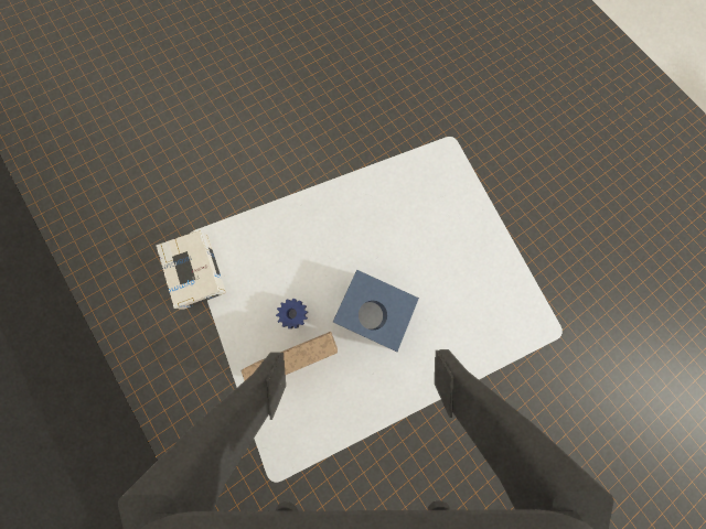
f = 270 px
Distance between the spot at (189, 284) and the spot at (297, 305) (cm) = 14.0
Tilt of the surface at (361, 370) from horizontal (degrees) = 0
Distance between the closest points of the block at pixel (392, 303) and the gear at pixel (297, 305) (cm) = 3.5
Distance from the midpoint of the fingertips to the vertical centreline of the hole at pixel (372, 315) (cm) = 4.4
